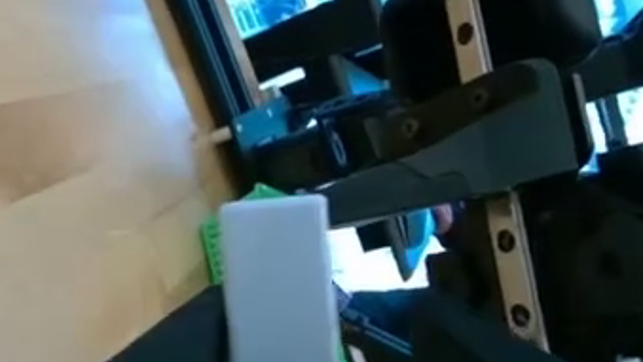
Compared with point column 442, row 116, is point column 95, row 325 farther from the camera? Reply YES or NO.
YES
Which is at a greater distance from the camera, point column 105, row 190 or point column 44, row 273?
point column 105, row 190
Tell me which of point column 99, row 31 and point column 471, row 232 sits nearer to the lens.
point column 471, row 232
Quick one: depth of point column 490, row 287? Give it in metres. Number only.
0.185
